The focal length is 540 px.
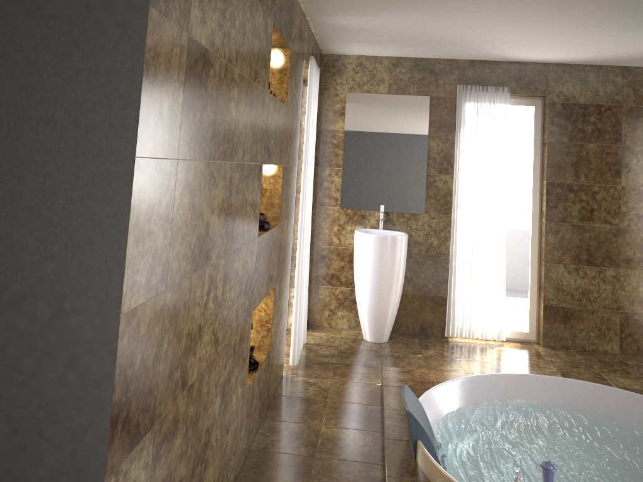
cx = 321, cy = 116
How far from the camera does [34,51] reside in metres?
1.30

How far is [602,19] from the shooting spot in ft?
11.6

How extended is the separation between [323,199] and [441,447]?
2529mm

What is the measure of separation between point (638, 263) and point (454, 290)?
62.7 inches

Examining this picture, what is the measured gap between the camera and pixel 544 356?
175 inches

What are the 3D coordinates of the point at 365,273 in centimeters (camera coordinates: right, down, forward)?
(36, 131, 451)

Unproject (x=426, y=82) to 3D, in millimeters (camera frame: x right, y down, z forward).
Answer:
(972, -312, 5014)

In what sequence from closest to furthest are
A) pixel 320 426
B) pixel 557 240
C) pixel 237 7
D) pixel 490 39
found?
pixel 237 7 → pixel 320 426 → pixel 490 39 → pixel 557 240

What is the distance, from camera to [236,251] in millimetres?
2240

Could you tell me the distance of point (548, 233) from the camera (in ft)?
15.7

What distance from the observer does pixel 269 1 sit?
104 inches

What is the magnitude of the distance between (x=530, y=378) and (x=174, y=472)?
257 centimetres

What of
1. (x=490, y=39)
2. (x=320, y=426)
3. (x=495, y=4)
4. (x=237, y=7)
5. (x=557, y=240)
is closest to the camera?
(x=237, y=7)

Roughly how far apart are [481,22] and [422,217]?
1931 millimetres

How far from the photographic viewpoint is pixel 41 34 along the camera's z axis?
1305mm

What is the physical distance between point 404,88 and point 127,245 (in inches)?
158

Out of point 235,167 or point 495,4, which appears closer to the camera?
point 235,167

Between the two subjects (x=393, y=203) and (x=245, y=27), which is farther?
(x=393, y=203)

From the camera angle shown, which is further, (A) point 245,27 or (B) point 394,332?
(B) point 394,332

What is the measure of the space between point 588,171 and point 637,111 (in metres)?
0.69

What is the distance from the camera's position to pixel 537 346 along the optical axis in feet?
15.4

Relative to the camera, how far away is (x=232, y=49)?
202 cm

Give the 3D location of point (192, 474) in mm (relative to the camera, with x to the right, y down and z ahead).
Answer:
(-429, 1191, 1805)
